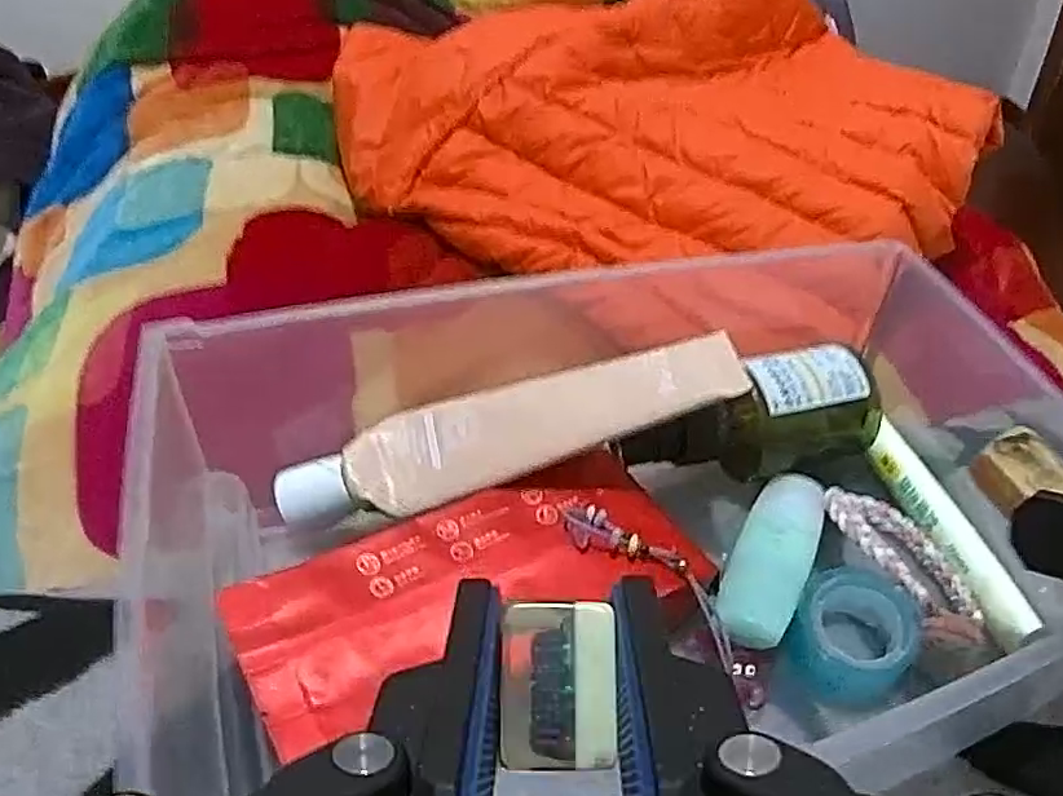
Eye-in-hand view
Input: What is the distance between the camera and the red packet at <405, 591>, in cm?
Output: About 19.5cm.
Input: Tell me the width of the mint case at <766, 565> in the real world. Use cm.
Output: About 2.5cm.
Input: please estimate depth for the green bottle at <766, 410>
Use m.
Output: About 0.247m.
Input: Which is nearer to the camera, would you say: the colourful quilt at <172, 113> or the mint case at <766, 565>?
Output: The mint case.
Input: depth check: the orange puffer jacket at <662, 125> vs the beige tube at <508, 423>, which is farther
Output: The orange puffer jacket.
